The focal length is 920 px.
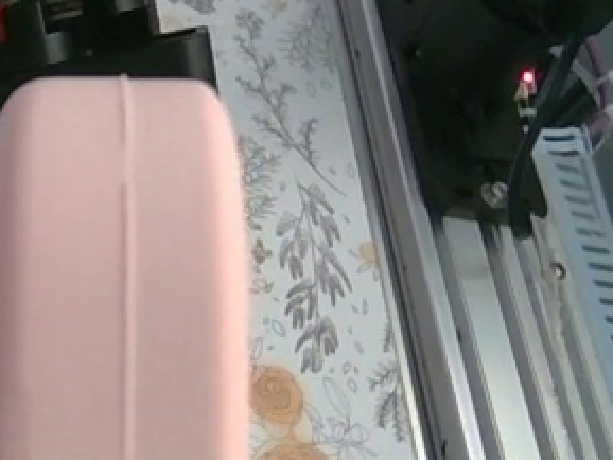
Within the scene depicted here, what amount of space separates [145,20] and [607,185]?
475 millimetres

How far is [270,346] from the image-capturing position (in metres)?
0.42

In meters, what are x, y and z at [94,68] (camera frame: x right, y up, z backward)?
(-0.035, 0.027, -0.151)

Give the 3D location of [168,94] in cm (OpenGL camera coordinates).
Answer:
(-1.0, 1.0, -6.9)

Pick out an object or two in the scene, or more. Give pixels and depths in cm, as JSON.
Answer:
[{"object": "pink case", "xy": [104, 444], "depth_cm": 5.7}]

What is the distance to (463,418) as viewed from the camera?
449 millimetres

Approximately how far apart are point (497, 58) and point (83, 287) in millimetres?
489

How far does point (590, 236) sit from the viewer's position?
1.825 ft

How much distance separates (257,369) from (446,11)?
238 mm

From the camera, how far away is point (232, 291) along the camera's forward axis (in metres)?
0.06

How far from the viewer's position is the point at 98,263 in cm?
6.0

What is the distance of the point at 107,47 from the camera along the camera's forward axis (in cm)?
15.3

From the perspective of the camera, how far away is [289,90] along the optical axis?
52.3cm

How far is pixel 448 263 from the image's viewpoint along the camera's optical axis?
1.647 ft

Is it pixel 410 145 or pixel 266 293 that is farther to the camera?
pixel 410 145

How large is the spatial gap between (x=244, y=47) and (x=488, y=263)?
17.5 centimetres

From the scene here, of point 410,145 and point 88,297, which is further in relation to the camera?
point 410,145

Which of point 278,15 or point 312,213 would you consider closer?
point 312,213
